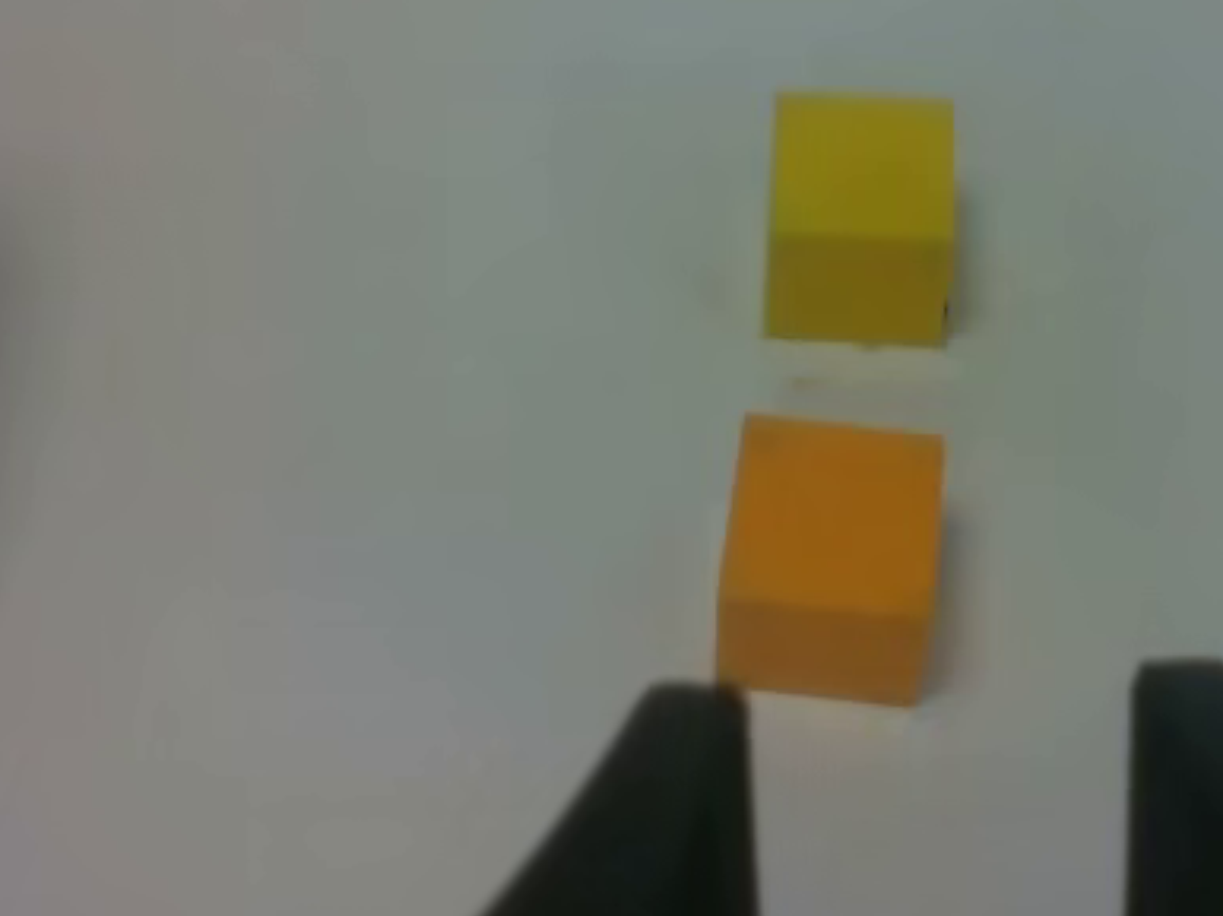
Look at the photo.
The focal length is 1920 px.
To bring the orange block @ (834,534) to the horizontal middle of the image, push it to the left.
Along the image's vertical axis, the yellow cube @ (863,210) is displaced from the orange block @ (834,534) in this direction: up.
